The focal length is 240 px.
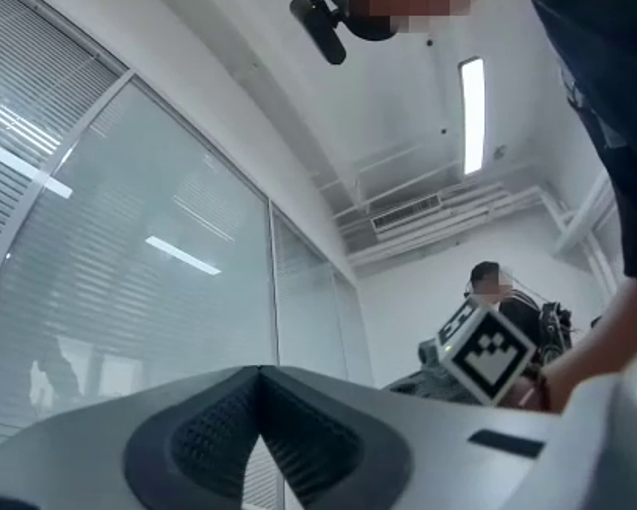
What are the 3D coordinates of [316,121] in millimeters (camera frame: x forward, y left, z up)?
(2192, -33, 1312)

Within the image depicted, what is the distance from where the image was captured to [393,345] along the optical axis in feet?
9.862

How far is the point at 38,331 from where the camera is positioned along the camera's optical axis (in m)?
0.258

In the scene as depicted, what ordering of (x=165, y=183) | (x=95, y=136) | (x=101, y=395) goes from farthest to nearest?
(x=165, y=183)
(x=95, y=136)
(x=101, y=395)

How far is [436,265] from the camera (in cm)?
335.6

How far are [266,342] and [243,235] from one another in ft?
1.776

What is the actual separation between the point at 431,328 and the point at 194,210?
3.101m

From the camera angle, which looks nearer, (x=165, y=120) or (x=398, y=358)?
(x=165, y=120)

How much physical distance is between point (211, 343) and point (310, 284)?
3.663ft

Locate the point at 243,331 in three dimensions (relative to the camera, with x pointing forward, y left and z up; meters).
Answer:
(0.918, 0.299, -0.320)

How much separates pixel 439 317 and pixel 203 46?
3.910m

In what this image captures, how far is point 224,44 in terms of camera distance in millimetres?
1519

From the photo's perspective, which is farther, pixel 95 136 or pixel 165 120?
pixel 165 120

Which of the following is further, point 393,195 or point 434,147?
point 393,195

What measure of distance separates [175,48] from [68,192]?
1.439 m

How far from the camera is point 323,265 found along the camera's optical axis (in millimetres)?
2294

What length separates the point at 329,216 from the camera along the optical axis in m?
3.330

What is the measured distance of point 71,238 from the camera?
0.378 metres

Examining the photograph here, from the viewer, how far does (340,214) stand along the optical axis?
3464 millimetres

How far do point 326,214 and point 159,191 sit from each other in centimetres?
260.8

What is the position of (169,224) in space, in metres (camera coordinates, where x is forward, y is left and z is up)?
(0.716, 0.519, 0.108)

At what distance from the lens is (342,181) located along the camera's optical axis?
9.779 feet

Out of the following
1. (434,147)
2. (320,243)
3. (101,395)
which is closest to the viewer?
(101,395)
